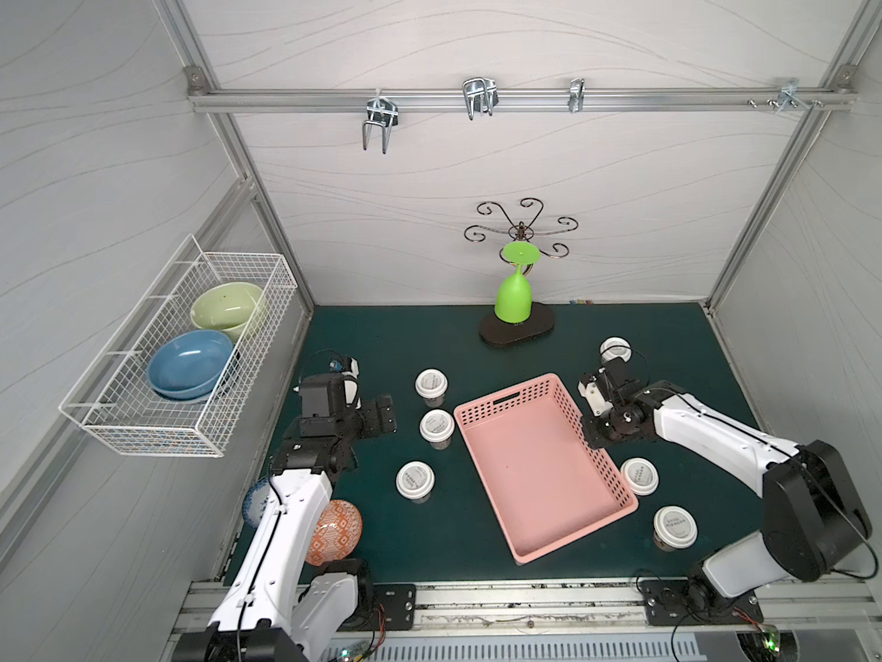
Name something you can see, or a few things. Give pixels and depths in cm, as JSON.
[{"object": "metal hook", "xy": [788, 93], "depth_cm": 78.2}, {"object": "bronze scroll stand rod", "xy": [526, 235], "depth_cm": 94.1}, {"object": "green upside-down wine glass", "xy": [513, 296], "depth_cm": 92.4}, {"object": "aluminium top rail", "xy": [200, 99], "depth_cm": 78.6}, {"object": "single metal hook", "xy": [576, 97], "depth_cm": 79.9}, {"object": "dark oval stand base", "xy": [494, 331], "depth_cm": 117.0}]
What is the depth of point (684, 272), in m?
1.196
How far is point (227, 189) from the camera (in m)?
0.906
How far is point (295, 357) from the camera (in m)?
1.158
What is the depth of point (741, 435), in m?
0.527
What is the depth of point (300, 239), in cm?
108.9
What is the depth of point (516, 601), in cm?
76.5
